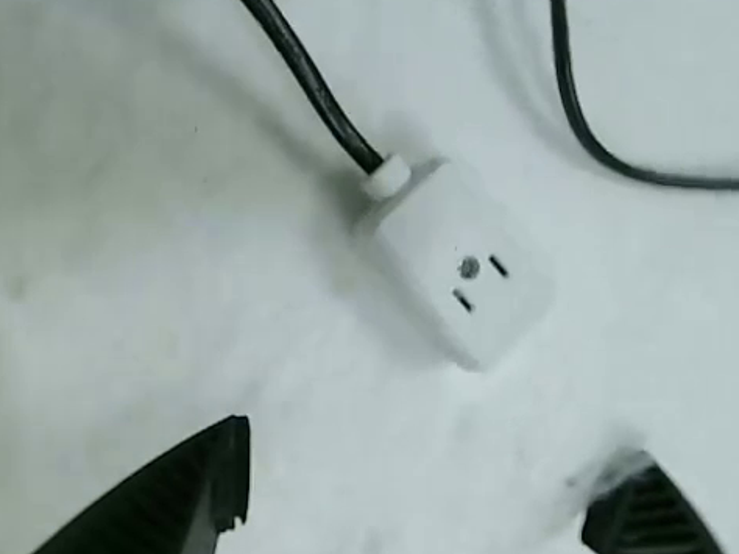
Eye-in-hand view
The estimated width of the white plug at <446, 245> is 3.1 centimetres.
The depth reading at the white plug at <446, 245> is 17.0 centimetres.
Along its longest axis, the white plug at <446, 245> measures 5.4 centimetres.
